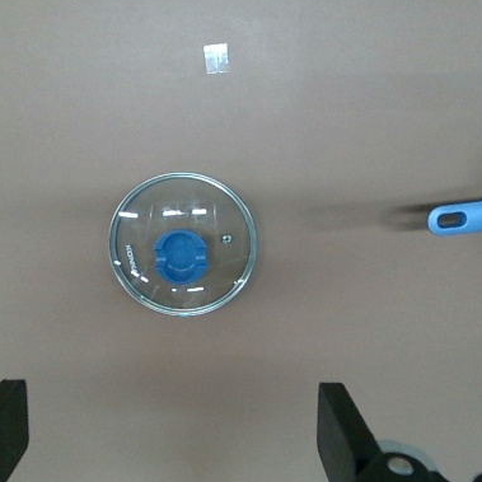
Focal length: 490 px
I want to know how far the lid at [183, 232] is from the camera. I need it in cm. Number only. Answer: 53.2
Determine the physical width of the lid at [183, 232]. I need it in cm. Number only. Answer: 16.9
